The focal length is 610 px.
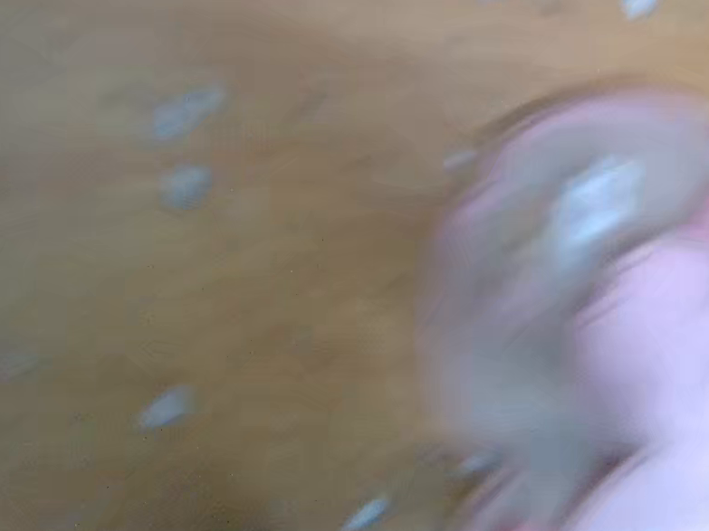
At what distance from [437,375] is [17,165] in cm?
6.4

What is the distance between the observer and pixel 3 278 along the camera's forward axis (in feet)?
0.294

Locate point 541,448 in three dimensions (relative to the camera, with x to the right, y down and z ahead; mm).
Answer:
(35, 31, 108)

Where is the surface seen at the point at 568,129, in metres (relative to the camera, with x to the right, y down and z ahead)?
(0.035, -0.020, 0.092)

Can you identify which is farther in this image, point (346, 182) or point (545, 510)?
point (545, 510)

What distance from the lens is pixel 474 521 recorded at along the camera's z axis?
0.362 ft

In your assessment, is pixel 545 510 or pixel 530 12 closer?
pixel 530 12

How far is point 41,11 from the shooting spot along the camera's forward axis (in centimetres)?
8.1

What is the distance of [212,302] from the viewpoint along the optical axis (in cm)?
9.4

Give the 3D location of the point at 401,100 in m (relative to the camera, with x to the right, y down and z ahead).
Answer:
(0.008, -0.023, 0.088)

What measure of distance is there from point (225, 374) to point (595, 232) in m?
0.063

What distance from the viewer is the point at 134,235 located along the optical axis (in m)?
0.090

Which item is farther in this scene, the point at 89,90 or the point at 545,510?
the point at 545,510

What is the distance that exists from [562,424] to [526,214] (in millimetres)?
38

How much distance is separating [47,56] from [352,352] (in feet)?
0.179

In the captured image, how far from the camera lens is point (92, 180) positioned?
8.7 cm

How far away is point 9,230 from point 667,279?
0.100m

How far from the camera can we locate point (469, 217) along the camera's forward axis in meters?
0.094

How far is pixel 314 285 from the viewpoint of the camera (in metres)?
0.095

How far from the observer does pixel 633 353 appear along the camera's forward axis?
10.5 centimetres

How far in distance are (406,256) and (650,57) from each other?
0.165ft
